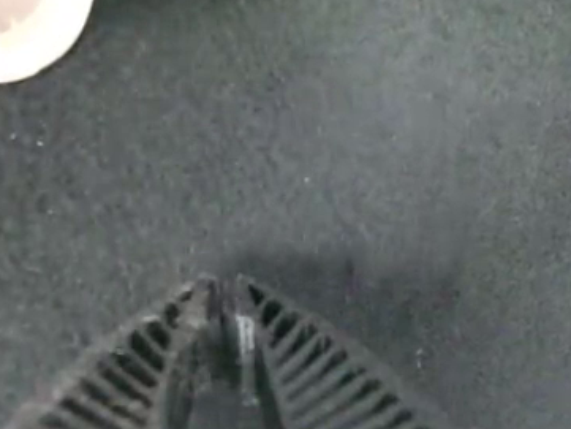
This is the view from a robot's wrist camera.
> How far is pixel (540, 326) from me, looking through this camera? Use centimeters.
14.9 cm
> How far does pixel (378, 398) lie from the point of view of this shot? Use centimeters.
9.8 cm
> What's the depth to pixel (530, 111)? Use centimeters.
15.1 cm
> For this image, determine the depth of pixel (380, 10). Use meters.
0.145 m
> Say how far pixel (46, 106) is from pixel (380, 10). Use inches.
2.7 in
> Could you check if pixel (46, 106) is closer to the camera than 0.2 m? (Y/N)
Y
